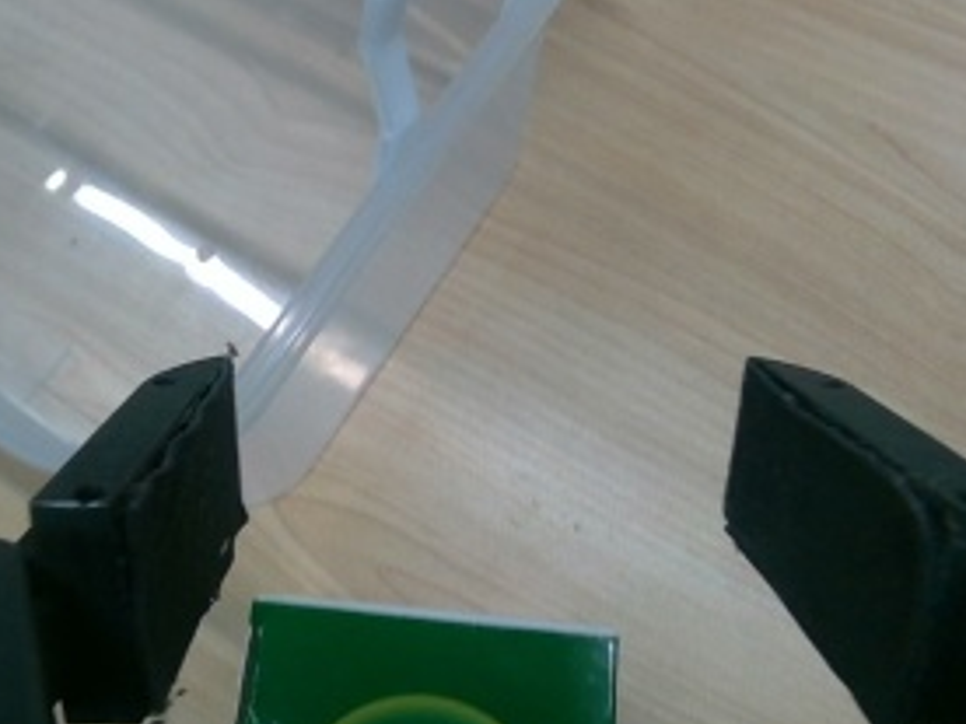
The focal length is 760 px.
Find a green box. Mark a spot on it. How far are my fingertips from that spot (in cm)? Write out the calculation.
Where the fingertips would meet: at (478, 401), depth ≈ 11.2 cm
Green box: at (390, 694), depth ≈ 14.9 cm
Ahead = object depth − fingertip depth = 14.9 − 11.2 = 3.7 cm
Right of the fingertips ≈ -1.4 cm
Down from the fingertips ≈ 6.0 cm
Straight-line distance = √(ahead² + right² + down²) = √(3.7² + (-1.4)² + 6.0²) = 7.2 cm
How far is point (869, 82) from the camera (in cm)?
28.0
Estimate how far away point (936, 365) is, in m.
0.246
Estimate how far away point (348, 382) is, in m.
0.244
